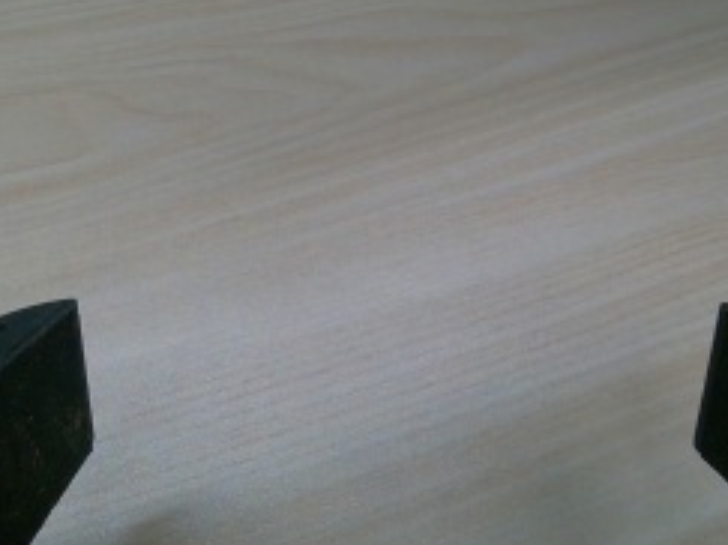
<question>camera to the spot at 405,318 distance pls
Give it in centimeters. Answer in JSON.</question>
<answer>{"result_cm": 18}</answer>
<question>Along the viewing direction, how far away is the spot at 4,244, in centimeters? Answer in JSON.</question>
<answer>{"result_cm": 19}</answer>
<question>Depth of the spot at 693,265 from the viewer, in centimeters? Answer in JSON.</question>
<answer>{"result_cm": 21}</answer>
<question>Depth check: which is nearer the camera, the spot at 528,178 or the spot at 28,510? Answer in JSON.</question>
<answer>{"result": "spot at 28,510"}</answer>
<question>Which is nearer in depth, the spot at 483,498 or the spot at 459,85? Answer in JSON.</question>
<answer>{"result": "spot at 483,498"}</answer>
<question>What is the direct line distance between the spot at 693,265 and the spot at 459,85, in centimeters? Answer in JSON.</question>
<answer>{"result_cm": 10}</answer>
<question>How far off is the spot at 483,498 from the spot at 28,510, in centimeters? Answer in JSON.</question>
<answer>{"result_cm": 11}</answer>
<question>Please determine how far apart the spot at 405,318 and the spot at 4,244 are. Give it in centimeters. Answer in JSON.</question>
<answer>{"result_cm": 12}</answer>
